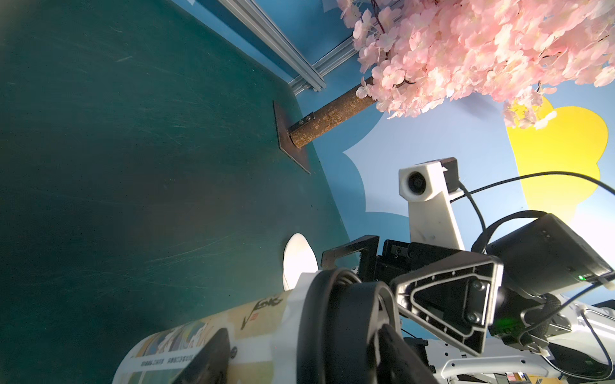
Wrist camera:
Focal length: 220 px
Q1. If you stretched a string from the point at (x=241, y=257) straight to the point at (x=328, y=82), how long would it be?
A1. Just about 58.5 cm.

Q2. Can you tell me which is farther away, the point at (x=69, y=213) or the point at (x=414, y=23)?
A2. The point at (x=414, y=23) is further.

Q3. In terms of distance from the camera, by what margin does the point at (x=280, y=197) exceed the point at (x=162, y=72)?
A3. 14.1 cm, approximately.

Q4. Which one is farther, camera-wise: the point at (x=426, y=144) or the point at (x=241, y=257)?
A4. That would be the point at (x=426, y=144).

